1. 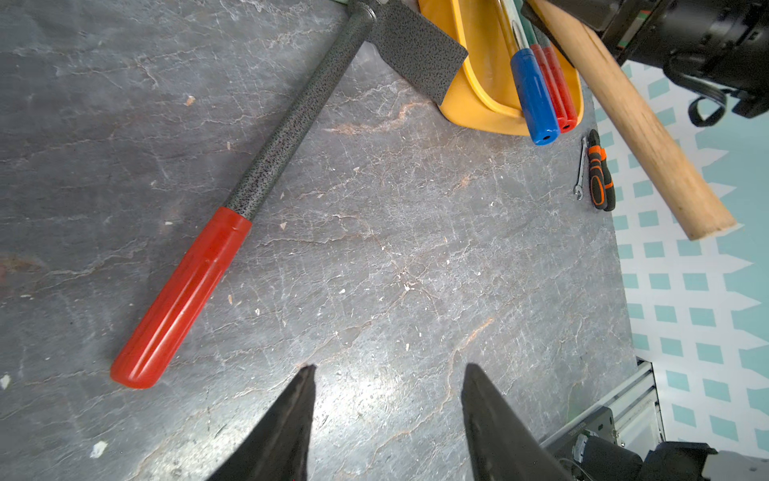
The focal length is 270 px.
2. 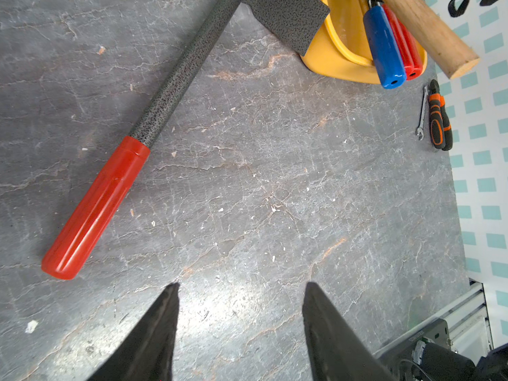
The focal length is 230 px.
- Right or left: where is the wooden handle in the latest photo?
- right
